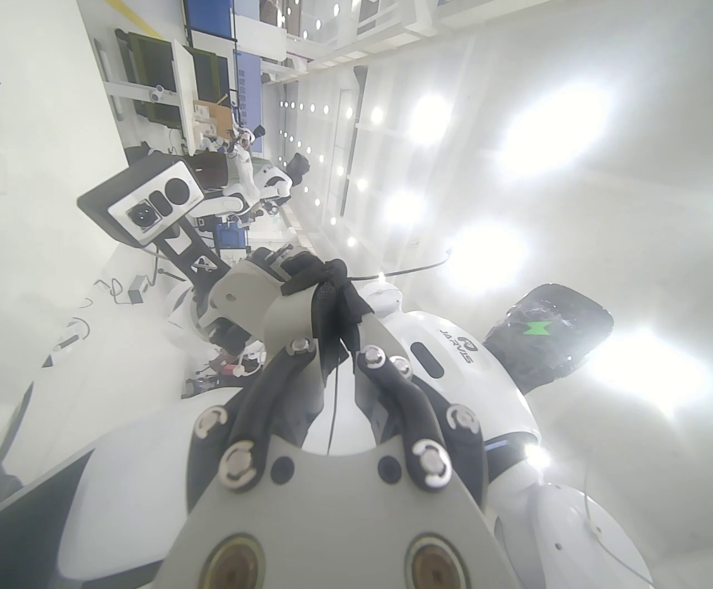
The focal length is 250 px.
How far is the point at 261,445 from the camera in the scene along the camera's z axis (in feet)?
0.212

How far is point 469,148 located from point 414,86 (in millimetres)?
1731

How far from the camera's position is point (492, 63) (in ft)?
10.816

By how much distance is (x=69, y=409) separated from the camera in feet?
3.989

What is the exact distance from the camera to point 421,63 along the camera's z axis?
4.171 metres

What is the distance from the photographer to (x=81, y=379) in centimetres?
130.8

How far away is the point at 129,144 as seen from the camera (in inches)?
86.14

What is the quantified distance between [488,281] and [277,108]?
647.5 centimetres

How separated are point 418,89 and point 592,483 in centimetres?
586.0

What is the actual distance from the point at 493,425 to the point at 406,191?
16.257ft

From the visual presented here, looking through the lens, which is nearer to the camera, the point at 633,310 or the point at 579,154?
the point at 633,310

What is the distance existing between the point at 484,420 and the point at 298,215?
7.195 metres

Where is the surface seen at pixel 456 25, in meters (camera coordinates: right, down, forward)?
(1.655, -3.878, 3.621)

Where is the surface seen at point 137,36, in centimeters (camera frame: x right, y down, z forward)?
(-158.9, -197.4, 191.8)

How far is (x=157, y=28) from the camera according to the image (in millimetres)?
2885

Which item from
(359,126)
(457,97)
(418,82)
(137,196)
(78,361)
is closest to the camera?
(137,196)

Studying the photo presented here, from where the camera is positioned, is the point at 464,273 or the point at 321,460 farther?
the point at 464,273

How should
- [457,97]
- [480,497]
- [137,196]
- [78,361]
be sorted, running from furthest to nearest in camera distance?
1. [457,97]
2. [78,361]
3. [137,196]
4. [480,497]

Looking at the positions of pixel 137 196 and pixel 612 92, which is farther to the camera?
pixel 612 92

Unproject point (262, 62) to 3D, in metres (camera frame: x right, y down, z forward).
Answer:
(-1.810, -5.169, 5.601)

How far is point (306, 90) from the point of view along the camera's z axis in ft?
20.709

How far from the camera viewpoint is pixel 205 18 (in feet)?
12.624

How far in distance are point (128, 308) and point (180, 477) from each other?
2.118 m
